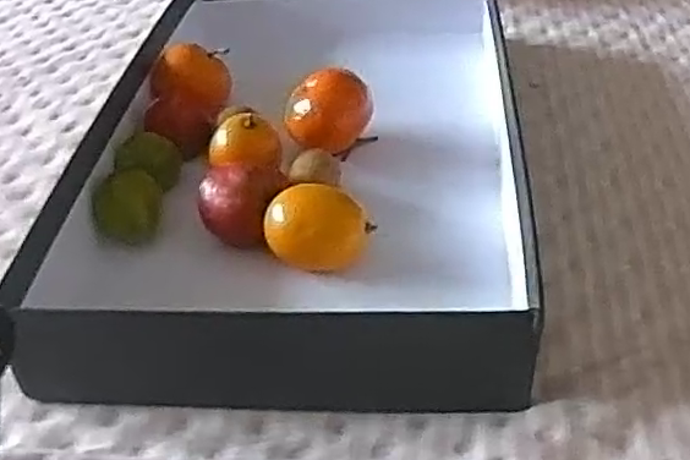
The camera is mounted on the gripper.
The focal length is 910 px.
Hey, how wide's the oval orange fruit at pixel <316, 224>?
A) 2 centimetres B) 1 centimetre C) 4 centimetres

C

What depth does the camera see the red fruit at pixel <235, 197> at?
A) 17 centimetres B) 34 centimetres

B

